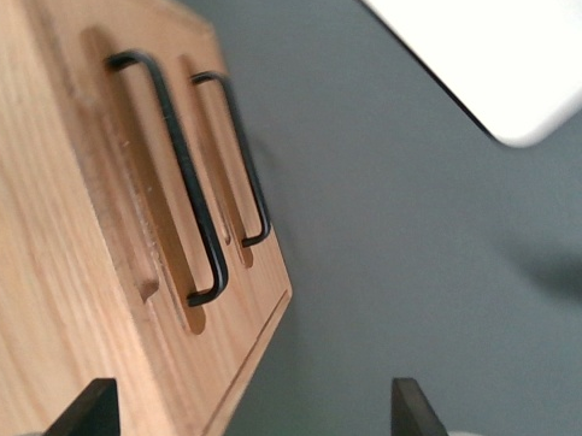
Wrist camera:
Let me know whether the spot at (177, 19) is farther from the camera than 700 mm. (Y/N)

N

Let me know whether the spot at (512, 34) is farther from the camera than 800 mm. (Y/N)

N

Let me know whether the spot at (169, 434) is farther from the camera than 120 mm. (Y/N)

Y

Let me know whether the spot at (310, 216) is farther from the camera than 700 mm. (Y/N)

N

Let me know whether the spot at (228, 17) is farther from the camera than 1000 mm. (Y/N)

N

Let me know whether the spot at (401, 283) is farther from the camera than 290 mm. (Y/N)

Y

